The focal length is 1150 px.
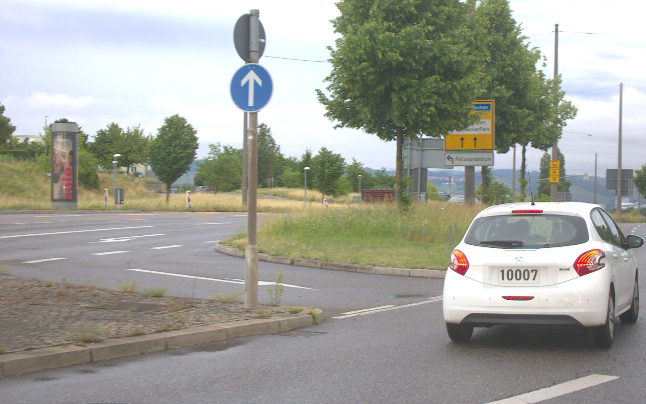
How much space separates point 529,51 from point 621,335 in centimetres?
3736

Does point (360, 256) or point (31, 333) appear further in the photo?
point (360, 256)

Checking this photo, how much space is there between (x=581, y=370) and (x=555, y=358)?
578mm

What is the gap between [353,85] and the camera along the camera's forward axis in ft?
117

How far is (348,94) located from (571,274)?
2598 cm

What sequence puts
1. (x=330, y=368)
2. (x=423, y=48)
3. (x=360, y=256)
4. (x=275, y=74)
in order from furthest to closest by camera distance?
(x=423, y=48) → (x=360, y=256) → (x=275, y=74) → (x=330, y=368)

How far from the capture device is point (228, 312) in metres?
13.8

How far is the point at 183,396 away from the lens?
29.1 ft

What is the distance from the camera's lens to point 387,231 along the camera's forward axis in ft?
102

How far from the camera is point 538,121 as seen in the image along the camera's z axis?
48.2 m

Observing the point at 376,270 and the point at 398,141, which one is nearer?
the point at 376,270

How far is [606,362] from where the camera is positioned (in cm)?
1074

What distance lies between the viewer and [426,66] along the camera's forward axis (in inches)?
1333

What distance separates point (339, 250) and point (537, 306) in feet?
49.1

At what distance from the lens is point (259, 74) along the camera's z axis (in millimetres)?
14029

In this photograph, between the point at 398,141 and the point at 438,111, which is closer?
the point at 438,111

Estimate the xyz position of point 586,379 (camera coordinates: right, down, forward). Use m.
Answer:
(2.27, 1.55, 9.88)

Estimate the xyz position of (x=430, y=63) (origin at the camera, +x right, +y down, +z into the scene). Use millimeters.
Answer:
(3258, -3948, 34212)

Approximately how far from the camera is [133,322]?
12.4 m

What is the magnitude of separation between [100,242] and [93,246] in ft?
5.86

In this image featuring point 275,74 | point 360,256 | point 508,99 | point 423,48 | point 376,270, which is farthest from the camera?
point 508,99

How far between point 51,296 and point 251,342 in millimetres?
3708

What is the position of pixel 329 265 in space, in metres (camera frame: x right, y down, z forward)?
(0.19, 1.38, 23.70)
